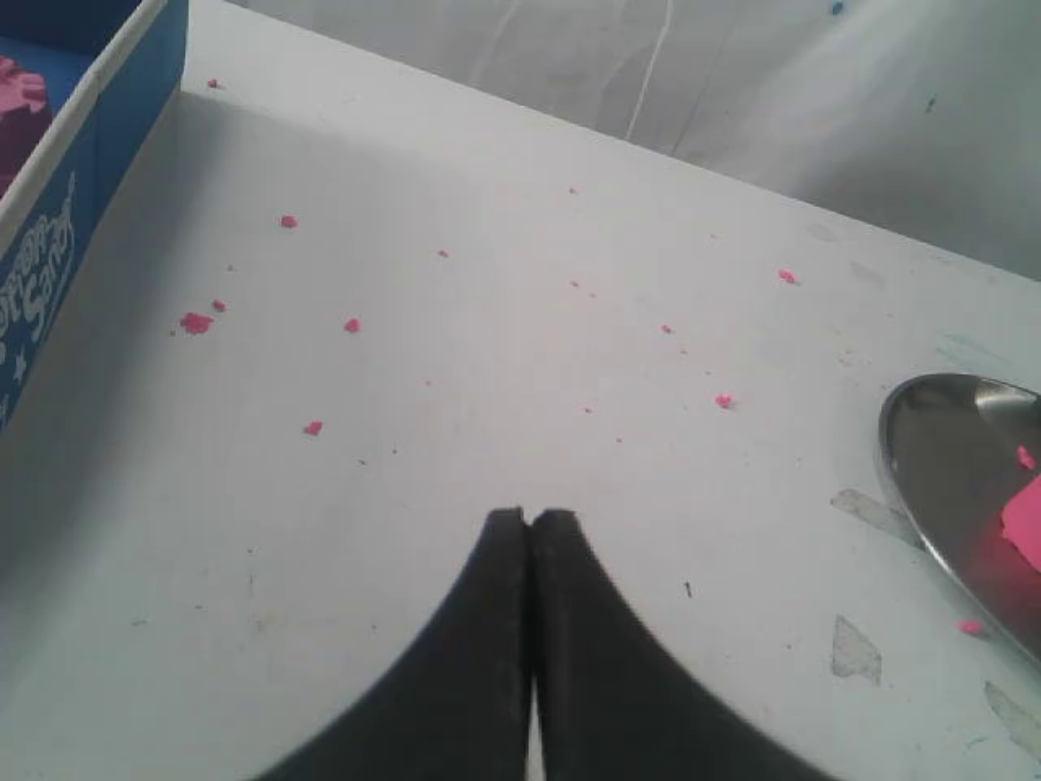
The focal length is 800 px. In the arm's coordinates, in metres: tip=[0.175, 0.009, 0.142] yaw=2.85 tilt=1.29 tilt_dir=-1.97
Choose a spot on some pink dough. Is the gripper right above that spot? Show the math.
Pink dough: at (26, 121)
Spot straight below the gripper: below the image
Gap right in the image ≈ -0.206 m
Gap up in the image ≈ 0.303 m
Image right, in the arm's axes = (cos(yaw), sin(yaw)) = (cos(2.85), sin(2.85)) = (-0.958, 0.287)
Image up, in the arm's axes = (-sin(yaw), cos(yaw)) = (-0.287, -0.958)
Move = gap right × image right + gap up × image up = -0.206 × (-0.958, 0.287) + 0.303 × (-0.287, -0.958) = (0.110, -0.349) m
New position = tip + move = (0.175, 0.009) + (0.110, -0.349) = (0.285, -0.340) m
Distance to move = √(0.110² + (-0.349)²) = 0.366 m
Lined up (within 0.02 m)? 0.366 ≥ 0.02, so no
